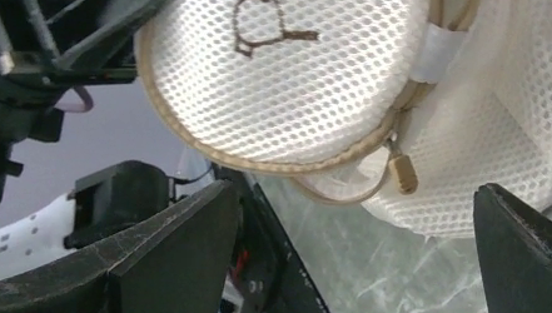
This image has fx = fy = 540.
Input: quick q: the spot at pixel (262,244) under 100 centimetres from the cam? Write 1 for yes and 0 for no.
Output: 1
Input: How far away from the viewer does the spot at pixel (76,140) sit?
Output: 78.5 centimetres
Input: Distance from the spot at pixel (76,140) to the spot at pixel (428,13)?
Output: 67.6 centimetres
